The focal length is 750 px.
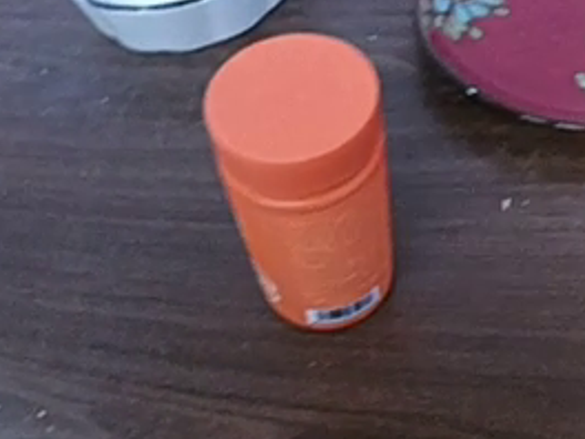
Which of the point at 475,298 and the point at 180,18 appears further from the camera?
the point at 180,18

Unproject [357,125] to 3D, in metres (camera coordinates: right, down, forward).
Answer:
(0.018, -0.026, 0.206)

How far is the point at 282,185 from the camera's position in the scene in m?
0.211

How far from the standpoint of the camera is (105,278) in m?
0.318

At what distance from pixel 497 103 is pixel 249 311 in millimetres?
138

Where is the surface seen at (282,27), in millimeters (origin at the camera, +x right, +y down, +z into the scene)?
(-6, -101, 389)

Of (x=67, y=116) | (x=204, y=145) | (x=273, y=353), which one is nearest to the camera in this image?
(x=273, y=353)

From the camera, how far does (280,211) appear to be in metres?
0.223

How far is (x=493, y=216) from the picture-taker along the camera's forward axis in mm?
308

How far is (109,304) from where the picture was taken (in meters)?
0.310

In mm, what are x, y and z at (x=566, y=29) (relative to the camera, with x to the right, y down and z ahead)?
(138, -94, 352)

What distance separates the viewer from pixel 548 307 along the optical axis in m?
0.281

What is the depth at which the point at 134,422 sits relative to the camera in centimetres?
28.0

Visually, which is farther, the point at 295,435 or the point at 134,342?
the point at 134,342

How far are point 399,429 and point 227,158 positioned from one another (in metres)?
0.120

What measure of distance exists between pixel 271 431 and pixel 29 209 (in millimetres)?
159

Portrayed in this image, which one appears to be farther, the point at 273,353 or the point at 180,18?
the point at 180,18

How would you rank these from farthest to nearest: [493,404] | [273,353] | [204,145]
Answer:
[204,145] → [273,353] → [493,404]

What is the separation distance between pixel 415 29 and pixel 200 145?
126 millimetres

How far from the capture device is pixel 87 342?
0.988 ft

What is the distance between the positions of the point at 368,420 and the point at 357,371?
2.0cm

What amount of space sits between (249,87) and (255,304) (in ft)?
0.361

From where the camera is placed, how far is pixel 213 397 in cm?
28.1
